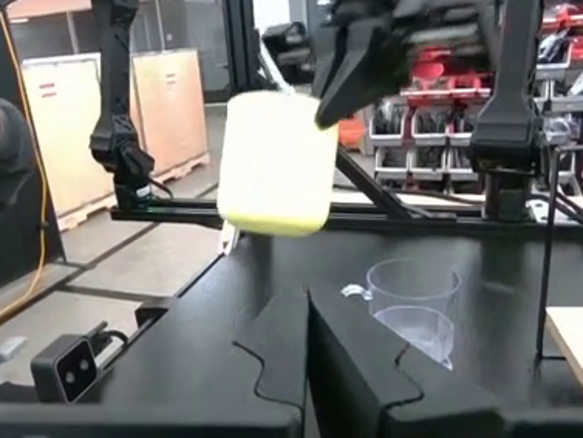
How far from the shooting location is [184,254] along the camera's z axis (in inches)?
115.24

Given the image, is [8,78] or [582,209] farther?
[8,78]

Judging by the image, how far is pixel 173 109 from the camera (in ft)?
12.48

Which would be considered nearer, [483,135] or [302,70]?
[302,70]

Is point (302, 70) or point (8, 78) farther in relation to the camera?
point (8, 78)

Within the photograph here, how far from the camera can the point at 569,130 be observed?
2.06 m

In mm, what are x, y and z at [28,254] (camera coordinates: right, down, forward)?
(-1465, 198, 2682)

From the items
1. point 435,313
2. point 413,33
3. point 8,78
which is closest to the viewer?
point 413,33

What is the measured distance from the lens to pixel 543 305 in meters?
0.43

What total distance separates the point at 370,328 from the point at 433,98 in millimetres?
2296

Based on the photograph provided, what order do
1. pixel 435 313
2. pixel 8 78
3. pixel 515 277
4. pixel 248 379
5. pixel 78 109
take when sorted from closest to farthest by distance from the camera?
pixel 248 379
pixel 435 313
pixel 515 277
pixel 8 78
pixel 78 109

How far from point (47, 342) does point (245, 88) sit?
6.046 ft

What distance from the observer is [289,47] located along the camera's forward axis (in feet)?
1.38

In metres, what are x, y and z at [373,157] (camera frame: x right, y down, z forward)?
(0.415, -0.320, 2.626)

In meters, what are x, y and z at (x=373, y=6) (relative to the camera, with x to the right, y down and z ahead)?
(0.055, -0.145, 0.347)

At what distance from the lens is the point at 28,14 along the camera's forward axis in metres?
3.40

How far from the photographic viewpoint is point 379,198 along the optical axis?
2.397 feet

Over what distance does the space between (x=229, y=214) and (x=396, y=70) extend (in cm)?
15.3

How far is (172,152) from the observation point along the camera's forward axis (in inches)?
150.35

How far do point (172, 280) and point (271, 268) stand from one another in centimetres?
207.0

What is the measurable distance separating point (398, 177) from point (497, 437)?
2.28 meters

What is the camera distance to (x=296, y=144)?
32.9 cm

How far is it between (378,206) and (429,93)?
1636 mm
